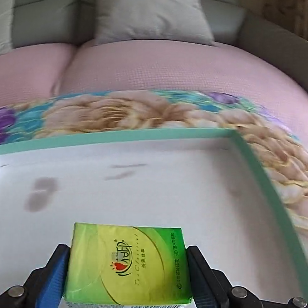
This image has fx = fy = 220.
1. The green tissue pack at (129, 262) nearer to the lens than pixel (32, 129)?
Yes.
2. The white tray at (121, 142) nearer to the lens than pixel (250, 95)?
Yes.
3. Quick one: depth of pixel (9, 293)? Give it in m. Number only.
0.058
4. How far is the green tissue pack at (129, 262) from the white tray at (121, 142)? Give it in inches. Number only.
6.1
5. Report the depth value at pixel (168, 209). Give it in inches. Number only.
7.7
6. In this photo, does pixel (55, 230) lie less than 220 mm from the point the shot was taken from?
Yes.
